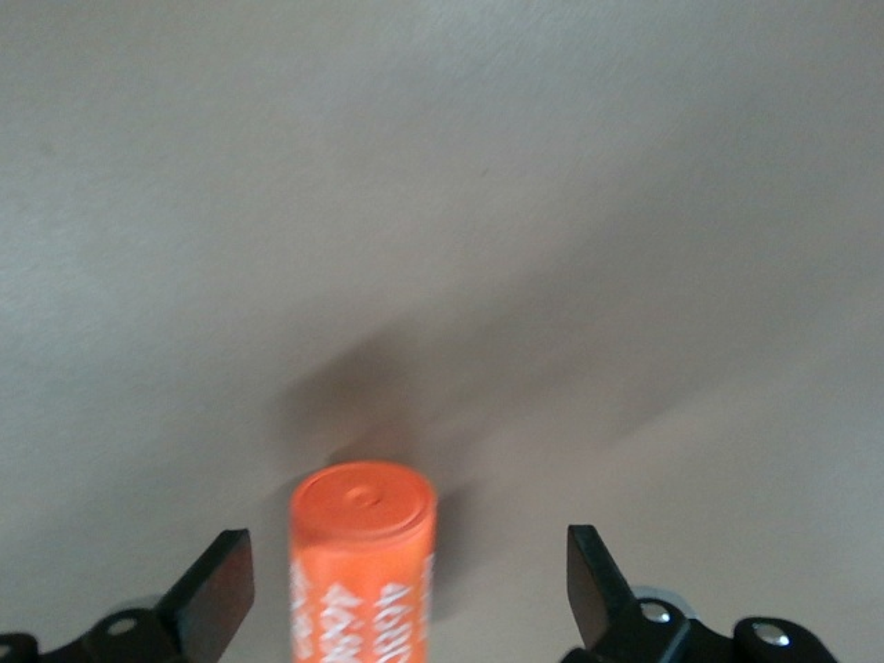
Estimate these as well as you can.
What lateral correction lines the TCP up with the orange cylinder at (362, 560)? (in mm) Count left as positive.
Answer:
14
